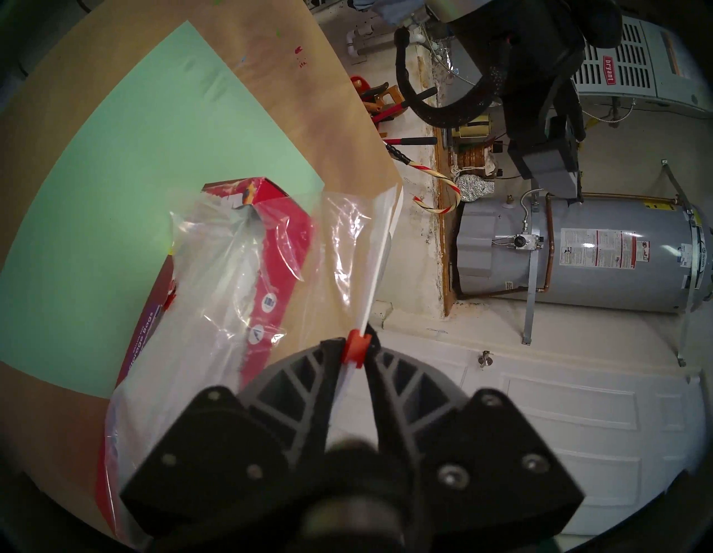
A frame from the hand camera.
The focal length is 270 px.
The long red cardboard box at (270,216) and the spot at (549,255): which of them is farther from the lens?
The spot at (549,255) is the farther one.
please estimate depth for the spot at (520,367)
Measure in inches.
I'd estimate 49.3in.
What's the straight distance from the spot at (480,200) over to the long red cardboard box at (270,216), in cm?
About 164.5cm apart.
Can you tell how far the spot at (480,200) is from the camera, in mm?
1555mm from the camera.
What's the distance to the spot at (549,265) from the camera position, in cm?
The spot at (549,265) sits about 128.0cm away.
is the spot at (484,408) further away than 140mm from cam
No.
